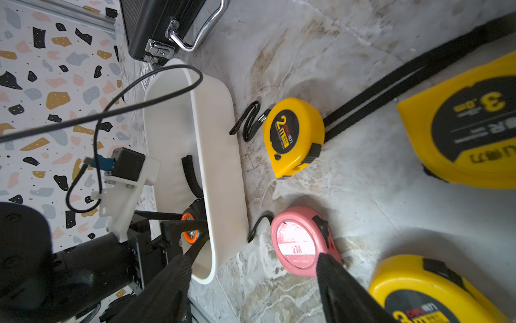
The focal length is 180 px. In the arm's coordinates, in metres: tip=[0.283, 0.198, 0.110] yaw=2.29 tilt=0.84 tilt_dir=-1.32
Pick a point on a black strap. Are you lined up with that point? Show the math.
Black strap: at (251, 236)
Where the gripper would land, going straight down: (331, 211)
Error right in the picture ≈ -0.096 m
Error up in the picture ≈ -0.057 m
Picture right, in the arm's axes = (cos(yaw), sin(yaw)) = (cos(2.29), sin(2.29)) = (-0.659, 0.752)
Picture up, in the arm's axes = (-sin(yaw), cos(yaw)) = (-0.752, -0.659)
Move = error right · picture right + error up · picture up = -0.096 · (-0.659, 0.752) + (-0.057) · (-0.752, -0.659) = (0.106, -0.035) m
Target = tip + move = (0.283, 0.198) + (0.106, -0.035) = (0.389, 0.163) m
Length of the move = √(0.106² + (-0.035)²) = 0.112 m
Lined up (within 0.02 m)? 0.112 ≥ 0.02, so no
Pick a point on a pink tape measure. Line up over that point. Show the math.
Pink tape measure: at (300, 230)
Where the gripper would land, going straight down: (331, 211)
Error right in the picture ≈ -0.018 m
Error up in the picture ≈ -0.016 m
Picture right, in the arm's axes = (cos(yaw), sin(yaw)) = (cos(2.29), sin(2.29)) = (-0.659, 0.752)
Picture up, in the arm's axes = (-sin(yaw), cos(yaw)) = (-0.752, -0.659)
Move = error right · picture right + error up · picture up = -0.018 · (-0.659, 0.752) + (-0.016) · (-0.752, -0.659) = (0.024, -0.003) m
Target = tip + move = (0.283, 0.198) + (0.024, -0.003) = (0.307, 0.195) m
Length of the move = √(0.024² + (-0.003)²) = 0.024 m
Lined up to begin with (within 0.02 m)? 0.024 ≥ 0.02, so no
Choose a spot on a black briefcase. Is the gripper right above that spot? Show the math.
Black briefcase: at (158, 21)
Where the gripper would land, going straight down: (331, 211)
Error right in the picture ≈ -0.229 m
Error up in the picture ≈ 0.211 m
Picture right, in the arm's axes = (cos(yaw), sin(yaw)) = (cos(2.29), sin(2.29)) = (-0.659, 0.752)
Picture up, in the arm's axes = (-sin(yaw), cos(yaw)) = (-0.752, -0.659)
Move = error right · picture right + error up · picture up = -0.229 · (-0.659, 0.752) + 0.211 · (-0.752, -0.659) = (-0.008, -0.311) m
Target = tip + move = (0.283, 0.198) + (-0.008, -0.311) = (0.275, -0.113) m
Length of the move = √((-0.008)² + (-0.311)²) = 0.311 m
Lined up (within 0.02 m)? 0.311 ≥ 0.02, so no
